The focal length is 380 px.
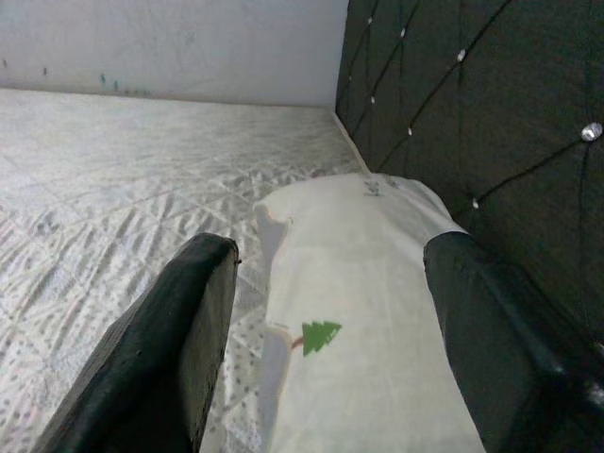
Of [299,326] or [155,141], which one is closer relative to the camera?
[299,326]

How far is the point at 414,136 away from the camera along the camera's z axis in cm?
75.6

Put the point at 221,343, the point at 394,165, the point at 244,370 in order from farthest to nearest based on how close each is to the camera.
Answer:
1. the point at 394,165
2. the point at 244,370
3. the point at 221,343

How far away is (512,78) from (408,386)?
40.8cm

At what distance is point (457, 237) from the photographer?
0.10m

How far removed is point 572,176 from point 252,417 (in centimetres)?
43.9

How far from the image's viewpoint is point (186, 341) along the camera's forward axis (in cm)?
6.4

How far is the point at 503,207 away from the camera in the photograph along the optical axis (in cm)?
50.3

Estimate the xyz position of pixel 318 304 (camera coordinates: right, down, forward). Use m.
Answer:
(0.018, 0.089, 0.417)

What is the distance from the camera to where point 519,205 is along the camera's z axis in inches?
18.67

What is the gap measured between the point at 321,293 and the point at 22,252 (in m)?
0.52

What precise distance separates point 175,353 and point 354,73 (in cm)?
120.5

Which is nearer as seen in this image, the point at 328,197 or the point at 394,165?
the point at 328,197

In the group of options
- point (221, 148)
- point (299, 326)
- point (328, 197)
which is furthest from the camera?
point (221, 148)

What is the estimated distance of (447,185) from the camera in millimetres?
638

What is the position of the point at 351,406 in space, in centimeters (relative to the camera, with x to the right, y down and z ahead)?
(4.2, 15.6, 32.4)

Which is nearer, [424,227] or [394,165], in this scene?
[424,227]

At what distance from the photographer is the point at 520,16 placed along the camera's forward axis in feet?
1.59

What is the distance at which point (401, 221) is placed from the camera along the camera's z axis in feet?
1.68

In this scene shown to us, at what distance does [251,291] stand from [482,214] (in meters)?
0.36

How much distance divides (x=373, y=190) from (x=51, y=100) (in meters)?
1.16

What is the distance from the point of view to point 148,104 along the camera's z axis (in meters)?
1.28

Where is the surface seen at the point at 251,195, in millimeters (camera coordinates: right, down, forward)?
(-112, -59, 848)
